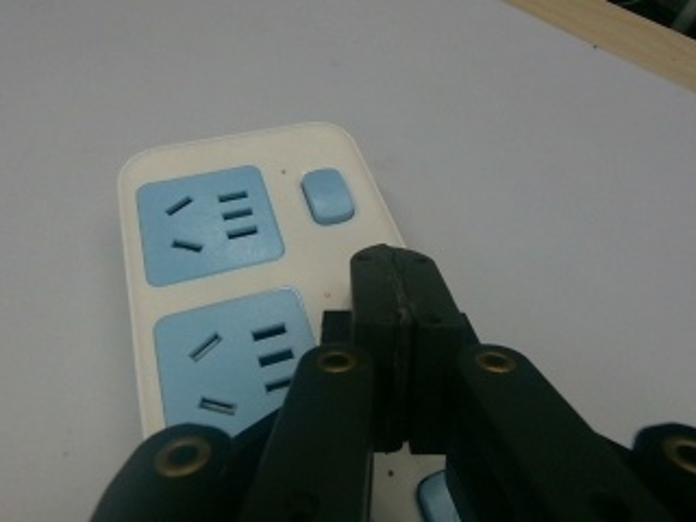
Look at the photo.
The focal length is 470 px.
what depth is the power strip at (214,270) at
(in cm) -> 11.6 centimetres
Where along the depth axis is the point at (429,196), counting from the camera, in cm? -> 17.5 centimetres
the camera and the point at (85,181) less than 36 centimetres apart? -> yes
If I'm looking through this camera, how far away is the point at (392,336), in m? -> 0.077 metres
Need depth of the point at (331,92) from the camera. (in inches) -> 8.0 inches
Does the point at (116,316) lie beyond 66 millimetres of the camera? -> yes
